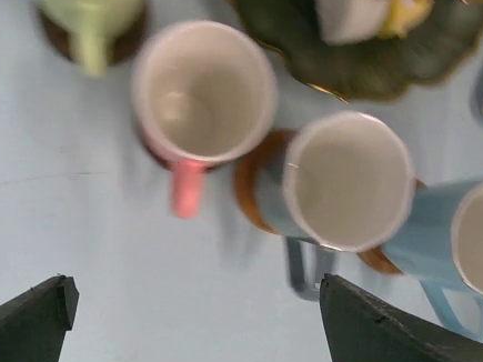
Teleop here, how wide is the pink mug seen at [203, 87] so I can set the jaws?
87mm.
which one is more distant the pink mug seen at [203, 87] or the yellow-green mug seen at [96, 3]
The pink mug.
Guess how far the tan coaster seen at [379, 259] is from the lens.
391mm.
